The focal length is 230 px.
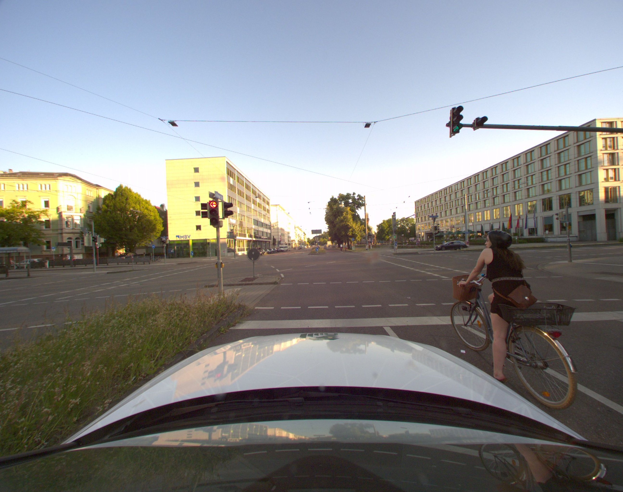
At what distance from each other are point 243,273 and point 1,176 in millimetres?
60883

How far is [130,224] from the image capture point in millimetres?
45703

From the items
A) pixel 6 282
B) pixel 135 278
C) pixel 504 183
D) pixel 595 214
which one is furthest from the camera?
pixel 504 183

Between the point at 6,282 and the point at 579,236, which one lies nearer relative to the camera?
the point at 6,282

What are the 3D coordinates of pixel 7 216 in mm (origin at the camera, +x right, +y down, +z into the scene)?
(-50848, -4533, 38473)

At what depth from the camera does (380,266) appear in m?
15.9

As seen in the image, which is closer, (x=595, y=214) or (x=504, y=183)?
(x=595, y=214)

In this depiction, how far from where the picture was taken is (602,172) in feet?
143

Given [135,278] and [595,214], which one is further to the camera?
[595,214]

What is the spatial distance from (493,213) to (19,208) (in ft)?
355

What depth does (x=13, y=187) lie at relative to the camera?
42.7 metres

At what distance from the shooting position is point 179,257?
4924 centimetres

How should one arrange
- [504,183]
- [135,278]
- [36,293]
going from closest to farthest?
1. [36,293]
2. [135,278]
3. [504,183]

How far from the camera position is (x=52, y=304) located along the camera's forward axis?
8.55 metres

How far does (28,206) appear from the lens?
141ft

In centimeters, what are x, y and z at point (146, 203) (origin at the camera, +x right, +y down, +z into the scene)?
(-3673, -892, 5064)

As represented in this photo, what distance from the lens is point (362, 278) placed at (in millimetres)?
11008

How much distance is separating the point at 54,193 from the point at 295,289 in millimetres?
61108

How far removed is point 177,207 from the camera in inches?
2108

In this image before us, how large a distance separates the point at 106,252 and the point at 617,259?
247ft

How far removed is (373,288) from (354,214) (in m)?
61.6

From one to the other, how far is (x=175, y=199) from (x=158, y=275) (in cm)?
4444

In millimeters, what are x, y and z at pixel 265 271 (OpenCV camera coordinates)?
(-3261, 1730, 15021)
